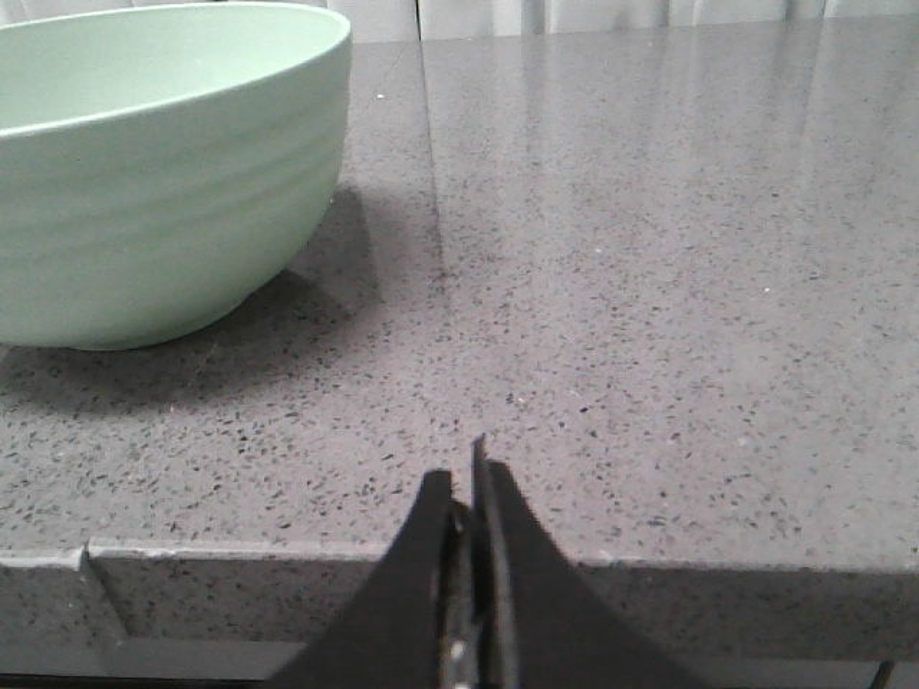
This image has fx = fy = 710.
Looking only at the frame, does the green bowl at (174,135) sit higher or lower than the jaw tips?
higher
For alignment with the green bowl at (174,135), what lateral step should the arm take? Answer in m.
left: 0.078
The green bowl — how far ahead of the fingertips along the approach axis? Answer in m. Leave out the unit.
0.096
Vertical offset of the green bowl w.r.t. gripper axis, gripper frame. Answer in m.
up: 0.052
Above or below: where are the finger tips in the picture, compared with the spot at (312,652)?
above
